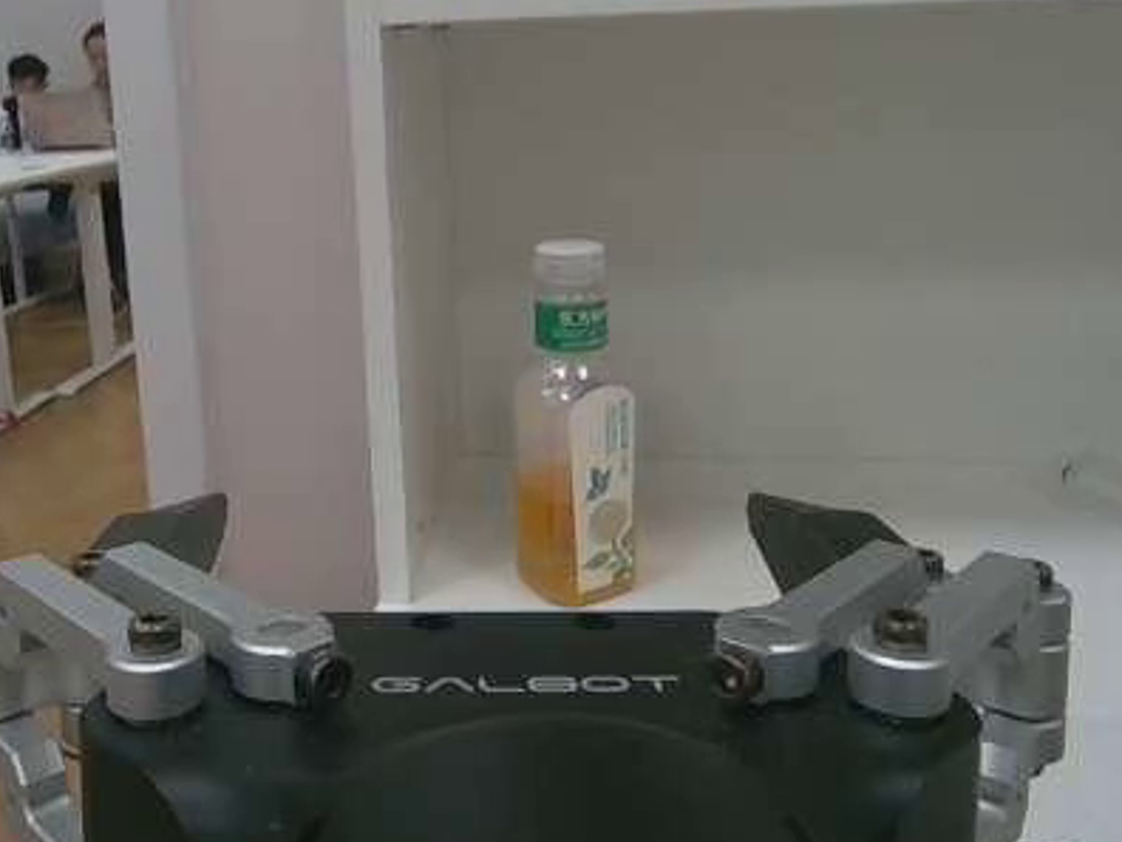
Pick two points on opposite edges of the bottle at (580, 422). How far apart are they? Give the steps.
Real size ~ 6.5 cm
Edge pixels: (517, 422), (633, 422)
Apparent size = 633 - 517 = 116 px
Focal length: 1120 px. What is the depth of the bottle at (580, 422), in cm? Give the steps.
Depth = focal length * real size / apparent size = 1120 * 6.5 / 116 = 62.8 cm
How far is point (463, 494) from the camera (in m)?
0.80
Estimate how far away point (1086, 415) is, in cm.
79.5
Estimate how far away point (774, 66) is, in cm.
78.0
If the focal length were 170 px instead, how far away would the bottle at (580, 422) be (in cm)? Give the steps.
Depth = focal length * real size / apparent size = 170 * 6.5 / 116 = 9.5 cm
